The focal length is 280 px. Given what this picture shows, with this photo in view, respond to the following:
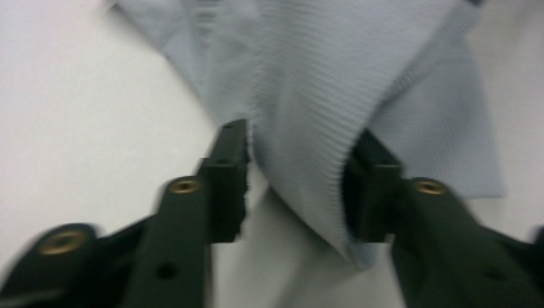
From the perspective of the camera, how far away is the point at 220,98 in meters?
0.14

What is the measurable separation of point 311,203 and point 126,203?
0.280 ft

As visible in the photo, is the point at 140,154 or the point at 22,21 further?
the point at 22,21

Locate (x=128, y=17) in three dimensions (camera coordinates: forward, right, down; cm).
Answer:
(19.7, -10.2, -9.7)

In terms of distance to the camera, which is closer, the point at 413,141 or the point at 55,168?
the point at 413,141

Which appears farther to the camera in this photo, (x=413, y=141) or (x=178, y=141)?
(x=178, y=141)

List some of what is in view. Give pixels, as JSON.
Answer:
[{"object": "garment", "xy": [308, 96]}]

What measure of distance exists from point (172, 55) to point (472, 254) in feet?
0.55

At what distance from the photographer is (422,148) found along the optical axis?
0.11 metres

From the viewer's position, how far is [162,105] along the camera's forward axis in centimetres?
15.2

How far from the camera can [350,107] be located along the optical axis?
0.260ft

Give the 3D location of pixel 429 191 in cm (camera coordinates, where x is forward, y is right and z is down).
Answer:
(7.4, 4.2, 1.0)

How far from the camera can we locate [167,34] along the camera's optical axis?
17.1 centimetres

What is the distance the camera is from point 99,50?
181mm

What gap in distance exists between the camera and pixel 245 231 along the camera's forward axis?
0.11m

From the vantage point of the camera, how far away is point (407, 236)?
0.234 ft

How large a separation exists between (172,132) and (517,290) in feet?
0.45

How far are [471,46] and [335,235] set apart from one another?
145 mm
